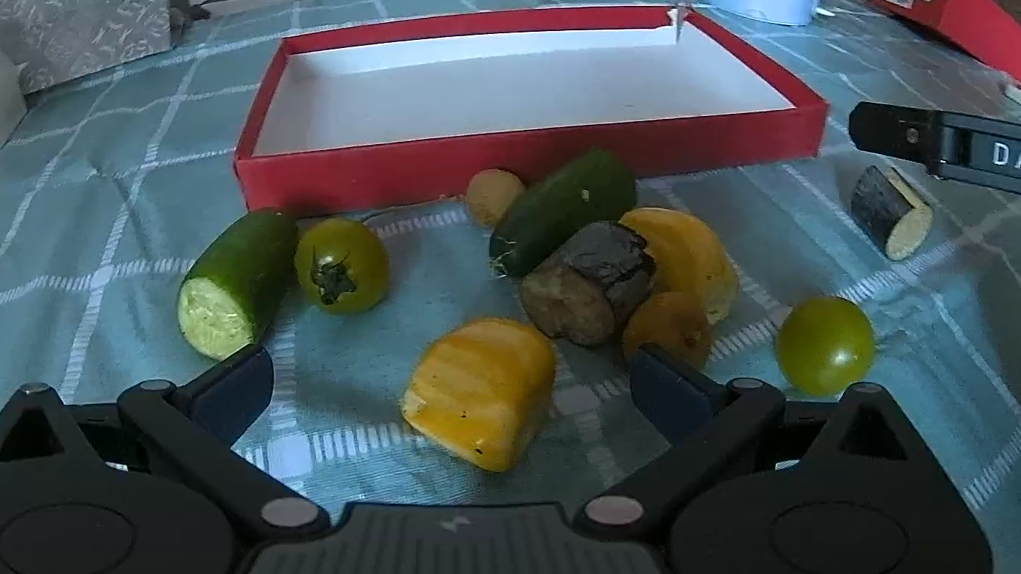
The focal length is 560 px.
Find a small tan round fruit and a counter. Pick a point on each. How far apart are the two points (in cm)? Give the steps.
Small tan round fruit: pixel (494, 196), depth ≈ 22.7 cm
Counter: pixel (52, 198), depth ≈ 27.7 cm
Offset in the image plane ≈ 26.4 cm
Depth offset = 27.7 - 22.7 = 5.0 cm
Total distance = √(offset in the image plane² + depth offset²) = √(26.4² + 5.0²) = 26.9 cm
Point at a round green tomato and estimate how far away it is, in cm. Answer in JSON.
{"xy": [340, 264], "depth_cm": 18.3}
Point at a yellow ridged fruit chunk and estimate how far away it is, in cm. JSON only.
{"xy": [480, 402], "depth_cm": 14.0}
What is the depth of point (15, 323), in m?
0.193
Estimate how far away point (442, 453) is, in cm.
15.0
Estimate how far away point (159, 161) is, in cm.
30.4
